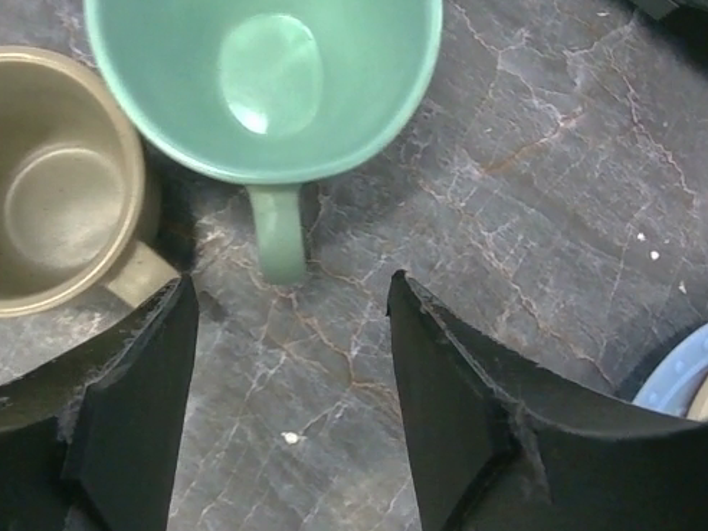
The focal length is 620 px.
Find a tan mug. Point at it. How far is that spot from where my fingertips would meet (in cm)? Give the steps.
Where the fingertips would meet: at (292, 291), depth ≈ 15.0 cm
Tan mug: at (12, 197), depth ≈ 19.3 cm
Ahead = object depth - fingertip depth = 19.3 - 15.0 = 4.3 cm
Right of the fingertips ≈ -8.8 cm
Down from the fingertips ≈ -2.4 cm
Straight-line distance = √(ahead² + right² + down²) = √(4.3² + (-8.8)² + (-2.4)²) = 10.1 cm
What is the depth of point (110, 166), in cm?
19.4
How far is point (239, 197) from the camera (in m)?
0.202
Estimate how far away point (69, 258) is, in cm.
19.1
